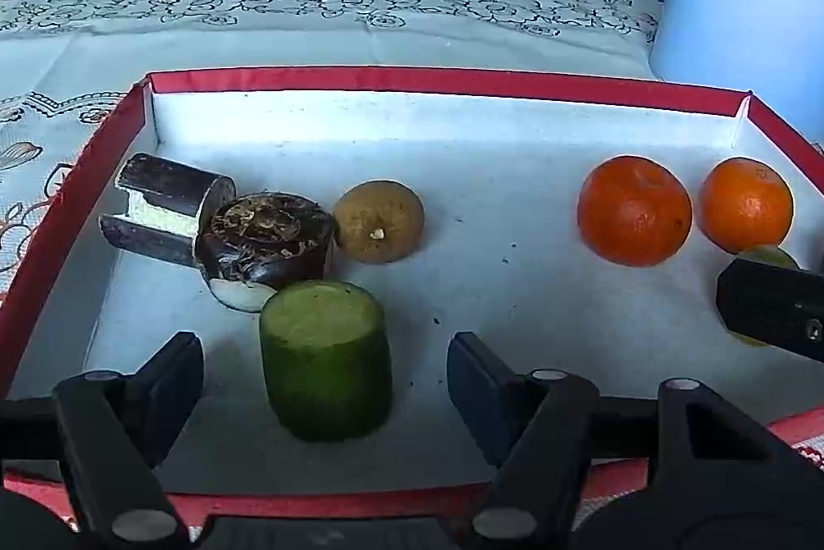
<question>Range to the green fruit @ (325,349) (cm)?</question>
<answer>14.1 centimetres</answer>
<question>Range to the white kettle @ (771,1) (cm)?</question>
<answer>28.4 centimetres</answer>
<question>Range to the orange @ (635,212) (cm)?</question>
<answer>19.4 centimetres</answer>
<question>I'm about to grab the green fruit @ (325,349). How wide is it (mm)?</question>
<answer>31 millimetres</answer>
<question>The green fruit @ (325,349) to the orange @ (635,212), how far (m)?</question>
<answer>0.124 metres</answer>
